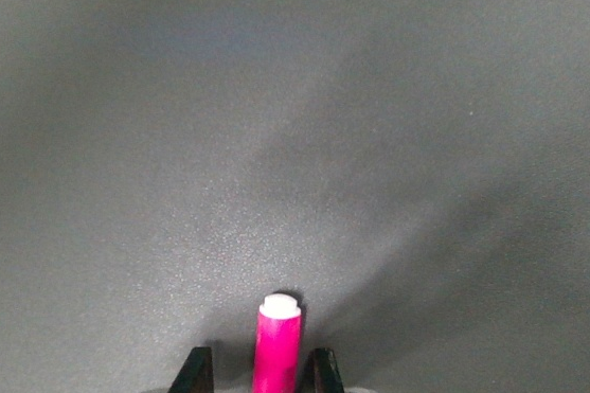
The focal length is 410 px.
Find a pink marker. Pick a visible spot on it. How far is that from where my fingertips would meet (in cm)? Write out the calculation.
Where the fingertips would meet: at (262, 387), depth ≈ 16.4 cm
Pink marker: at (279, 320), depth ≈ 14.1 cm
Forward = object depth − fingertip depth = 14.1 − 16.4 = -2.3 cm
Right of the fingertips ≈ 0.7 cm
Down from the fingertips ≈ -3.2 cm
Distance = √(forward² + right² + down²) = √((-2.3)² + 0.7² + (-3.2)²) = 4.0 cm
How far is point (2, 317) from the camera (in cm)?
16.5
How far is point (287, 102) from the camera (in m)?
0.146
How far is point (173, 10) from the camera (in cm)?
14.9
